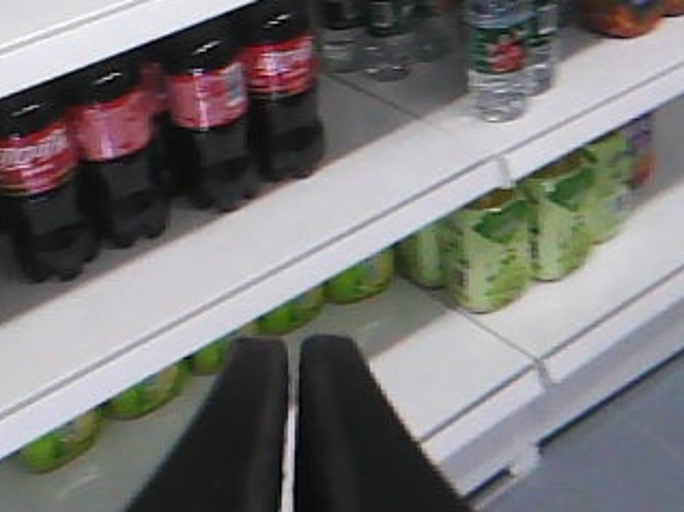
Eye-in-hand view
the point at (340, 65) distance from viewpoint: 4.3 ft
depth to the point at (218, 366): 4.1 ft
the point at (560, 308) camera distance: 4.2 ft
